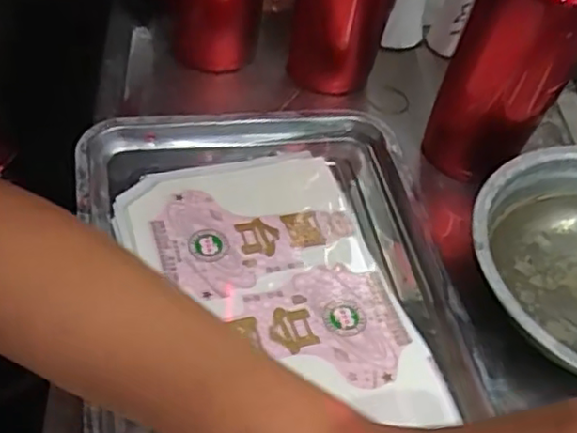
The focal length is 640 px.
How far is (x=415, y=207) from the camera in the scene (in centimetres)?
51.3

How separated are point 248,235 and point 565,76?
9.63 inches

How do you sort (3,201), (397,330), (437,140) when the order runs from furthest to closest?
1. (437,140)
2. (397,330)
3. (3,201)

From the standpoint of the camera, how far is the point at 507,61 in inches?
19.67

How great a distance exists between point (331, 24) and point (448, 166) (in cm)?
15.7

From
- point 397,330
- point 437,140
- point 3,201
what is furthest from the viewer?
point 437,140

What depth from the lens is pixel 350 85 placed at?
611mm

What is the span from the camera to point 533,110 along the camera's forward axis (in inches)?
19.95

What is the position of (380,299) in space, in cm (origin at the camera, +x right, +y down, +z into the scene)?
(6.3, 6.0, 45.6)

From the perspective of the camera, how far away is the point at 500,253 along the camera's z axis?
19.23 inches

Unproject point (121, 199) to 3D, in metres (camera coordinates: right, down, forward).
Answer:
(-0.127, -0.011, 0.477)

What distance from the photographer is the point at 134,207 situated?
0.47 m

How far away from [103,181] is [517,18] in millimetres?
317

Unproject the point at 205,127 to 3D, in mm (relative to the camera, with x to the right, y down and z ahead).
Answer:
(-70, -71, 533)

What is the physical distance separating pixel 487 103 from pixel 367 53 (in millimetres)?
127

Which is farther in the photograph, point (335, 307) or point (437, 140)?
point (437, 140)

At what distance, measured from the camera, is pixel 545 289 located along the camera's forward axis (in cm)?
48.5

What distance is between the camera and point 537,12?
0.46 meters

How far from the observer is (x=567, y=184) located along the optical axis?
51.4cm

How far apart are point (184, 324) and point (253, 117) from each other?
324 mm

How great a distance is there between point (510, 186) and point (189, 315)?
0.32 meters
